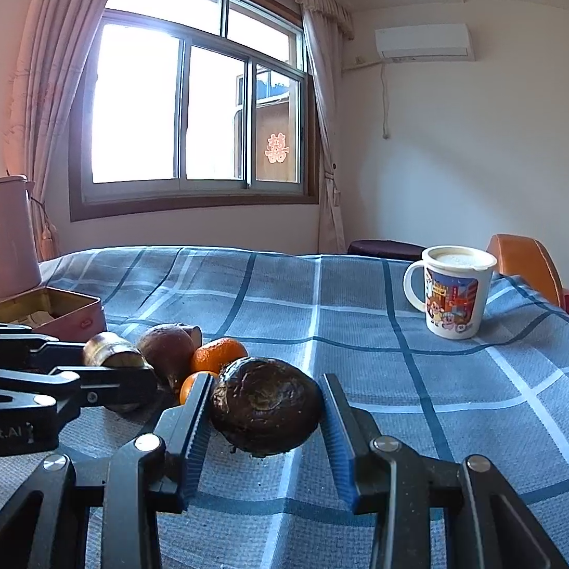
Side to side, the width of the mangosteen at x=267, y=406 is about 3.6 centimetres.
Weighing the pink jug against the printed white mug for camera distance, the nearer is the printed white mug.
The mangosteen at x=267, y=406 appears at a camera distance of 9.6 centimetres.
